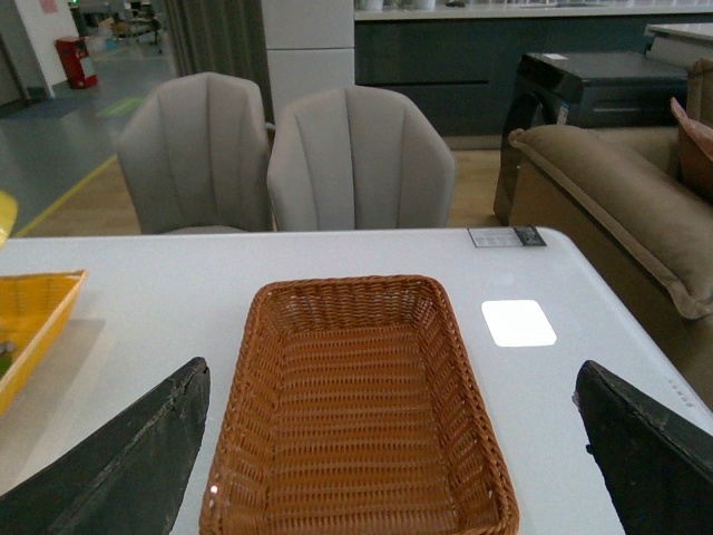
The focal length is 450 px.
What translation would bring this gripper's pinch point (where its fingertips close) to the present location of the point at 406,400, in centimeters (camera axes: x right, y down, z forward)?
(4.7, 11.8, 38.6)

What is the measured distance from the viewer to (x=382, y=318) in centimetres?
58.7

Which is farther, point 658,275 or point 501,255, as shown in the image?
point 658,275

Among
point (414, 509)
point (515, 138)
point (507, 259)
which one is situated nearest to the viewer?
point (414, 509)

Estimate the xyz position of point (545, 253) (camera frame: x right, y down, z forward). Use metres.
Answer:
(0.334, -0.034, 0.782)

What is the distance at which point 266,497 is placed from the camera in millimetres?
398

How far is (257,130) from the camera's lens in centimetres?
124.4

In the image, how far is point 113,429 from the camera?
0.241ft

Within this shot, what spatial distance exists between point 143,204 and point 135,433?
144.5cm

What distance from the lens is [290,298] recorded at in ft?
1.894

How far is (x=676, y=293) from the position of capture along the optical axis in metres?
0.872

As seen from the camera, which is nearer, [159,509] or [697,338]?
[159,509]

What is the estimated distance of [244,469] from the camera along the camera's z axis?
388 mm

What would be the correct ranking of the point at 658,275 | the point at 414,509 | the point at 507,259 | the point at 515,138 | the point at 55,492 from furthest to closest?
1. the point at 515,138
2. the point at 658,275
3. the point at 507,259
4. the point at 414,509
5. the point at 55,492

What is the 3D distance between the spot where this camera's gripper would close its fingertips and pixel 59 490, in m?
0.063

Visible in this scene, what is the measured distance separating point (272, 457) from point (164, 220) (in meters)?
1.174

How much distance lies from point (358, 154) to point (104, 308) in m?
0.711

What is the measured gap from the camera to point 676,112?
3.837ft

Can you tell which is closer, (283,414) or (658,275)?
(283,414)

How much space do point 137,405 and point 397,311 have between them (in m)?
0.515

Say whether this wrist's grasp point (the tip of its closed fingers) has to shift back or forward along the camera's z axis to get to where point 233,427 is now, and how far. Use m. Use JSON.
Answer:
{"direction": "forward", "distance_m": 0.296}

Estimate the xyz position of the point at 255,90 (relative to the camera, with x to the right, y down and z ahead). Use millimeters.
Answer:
(-291, -525, 1275)

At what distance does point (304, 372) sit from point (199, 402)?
440mm

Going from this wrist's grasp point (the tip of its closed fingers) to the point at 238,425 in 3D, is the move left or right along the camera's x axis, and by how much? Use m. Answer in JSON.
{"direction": "left", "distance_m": 0.115}

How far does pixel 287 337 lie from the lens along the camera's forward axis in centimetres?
57.0

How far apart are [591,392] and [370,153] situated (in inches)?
43.05

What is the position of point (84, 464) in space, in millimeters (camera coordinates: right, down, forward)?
(-41, 29, 66)
